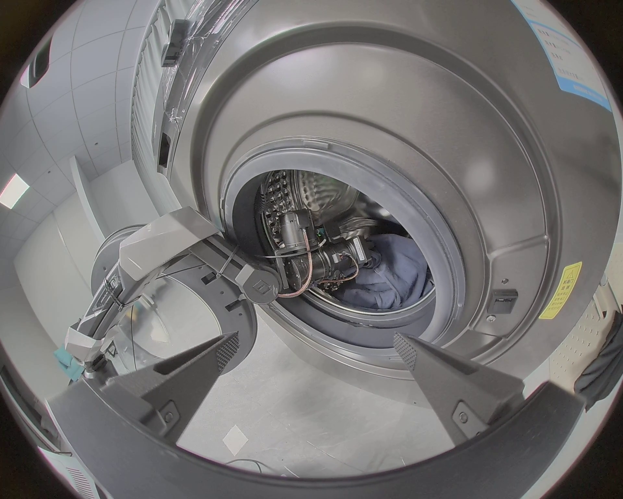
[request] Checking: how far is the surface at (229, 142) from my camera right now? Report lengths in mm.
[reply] 141 mm.
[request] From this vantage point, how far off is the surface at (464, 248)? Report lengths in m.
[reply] 0.084 m.
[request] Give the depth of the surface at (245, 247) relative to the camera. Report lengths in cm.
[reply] 27.9 cm.
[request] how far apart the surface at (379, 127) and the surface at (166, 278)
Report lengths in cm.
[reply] 39.3 cm.
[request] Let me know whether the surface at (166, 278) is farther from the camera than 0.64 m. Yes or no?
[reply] No.
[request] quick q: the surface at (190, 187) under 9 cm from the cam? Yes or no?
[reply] No.
